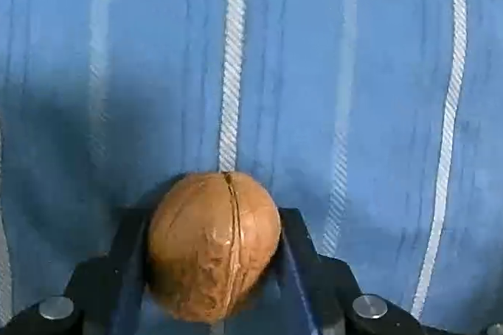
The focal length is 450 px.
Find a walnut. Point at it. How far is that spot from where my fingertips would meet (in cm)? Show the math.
Where the fingertips would meet: pixel (207, 220), depth ≈ 13.1 cm
Walnut: pixel (214, 229), depth ≈ 9.8 cm
Forward = object depth − fingertip depth = 9.8 − 13.1 = -3.3 cm
Right of the fingertips ≈ 0.2 cm
Down from the fingertips ≈ -0.7 cm
Distance = √(forward² + right² + down²) = √((-3.3)² + 0.2² + (-0.7)²) = 3.4 cm
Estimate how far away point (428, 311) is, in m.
0.12
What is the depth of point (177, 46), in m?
0.10
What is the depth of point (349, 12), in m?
0.10
